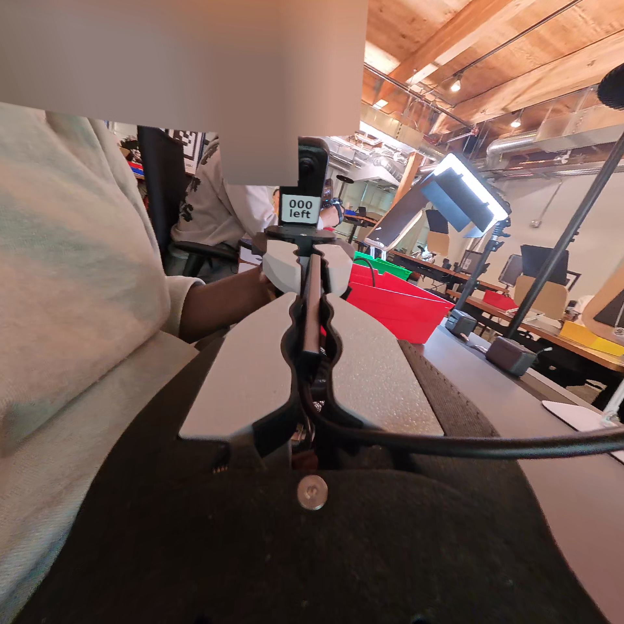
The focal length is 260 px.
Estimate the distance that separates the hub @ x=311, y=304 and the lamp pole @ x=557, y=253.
181.4 cm

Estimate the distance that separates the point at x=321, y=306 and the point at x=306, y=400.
5.3 cm

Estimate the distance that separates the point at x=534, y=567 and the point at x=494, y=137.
620.9 cm

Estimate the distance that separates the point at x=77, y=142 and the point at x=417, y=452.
26.5 cm

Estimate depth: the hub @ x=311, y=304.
13.5 cm

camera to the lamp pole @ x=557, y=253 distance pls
137.5 cm

